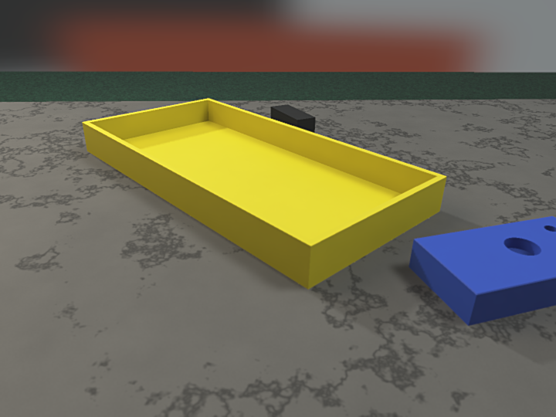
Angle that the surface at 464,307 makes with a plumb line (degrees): 0
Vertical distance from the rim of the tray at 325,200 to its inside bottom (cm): 2.5
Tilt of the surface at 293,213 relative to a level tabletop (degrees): 0
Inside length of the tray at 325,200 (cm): 29.2
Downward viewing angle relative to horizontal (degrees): 27
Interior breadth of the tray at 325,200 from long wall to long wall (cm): 14.0
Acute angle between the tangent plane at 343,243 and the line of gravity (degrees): 0
